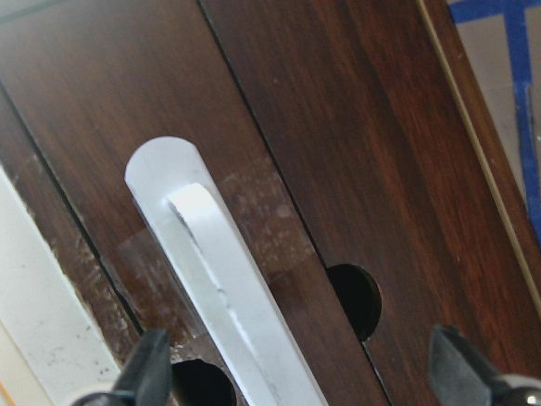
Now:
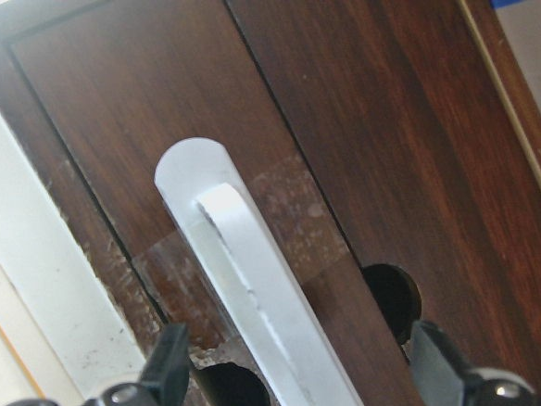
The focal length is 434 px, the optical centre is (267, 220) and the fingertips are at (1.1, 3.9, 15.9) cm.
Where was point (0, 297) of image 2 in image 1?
out of view
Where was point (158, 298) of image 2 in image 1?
[127, 295]
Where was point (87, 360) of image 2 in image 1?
[52, 357]
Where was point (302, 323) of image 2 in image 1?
[270, 321]
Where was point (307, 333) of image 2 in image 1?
[275, 331]
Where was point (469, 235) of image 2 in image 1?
[427, 239]
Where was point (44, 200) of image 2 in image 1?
[9, 195]
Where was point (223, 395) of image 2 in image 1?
[189, 391]
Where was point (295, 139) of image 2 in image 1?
[266, 141]
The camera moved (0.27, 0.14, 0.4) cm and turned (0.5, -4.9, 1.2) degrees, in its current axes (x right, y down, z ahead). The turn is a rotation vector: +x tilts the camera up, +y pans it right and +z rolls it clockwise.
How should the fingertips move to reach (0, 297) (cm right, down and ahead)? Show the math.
In image 1: out of view, so can't triangulate
Estimated depth ≈ 16.1 cm
Right of the camera = (x − centre x) × depth / focal length = (0 − 267) × 16.1 / 434 = -9.9 cm
Down from the camera = (y − centre y) × depth / focal length = (297 − 220) × 16.1 / 434 = 2.9 cm
Offset = (right, down, depth) − fingertips = (-9.9, 2.9, 16.1) − (1.1, 3.9, 15.9) = (-11.0, -1.0, 0.2) cm
Would the fingertips close on that exact spot? no
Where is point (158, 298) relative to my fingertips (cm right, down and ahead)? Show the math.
In image 1: (127, 295)
Lens distortion: small
Corrected for the turn = (127, 295) rotated by (-0.5, 4.9, -1.2) degrees = (168, 300)
Disparity in x = 168 − 158 = 10 px
Pixels from centre = 168 − 267 = -99 px
Depth = (focal length × move right − pixels from centre × move ahead) / disparity = (434 × 0.27 − (-99) × 0.4) / 10 = (117.18 − (-39.6)) / 10 = 156.78 / 10 = 15.7 cm
Right of the camera = (x − centre x) × depth / focal length = (158 − 267) × 15.7 / 434 = -3.9 cm
Down from the camera = (y − centre y) × depth / focal length = (298 − 220) × 15.7 / 434 = 2.8 cm
Offset = (right, down, depth) − fingertips = (-3.9, 2.8, 15.7) − (1.1, 3.9, 15.9) = (-5.0, -1.1, -0.2) cm
Would the fingertips close on that exact spot? no
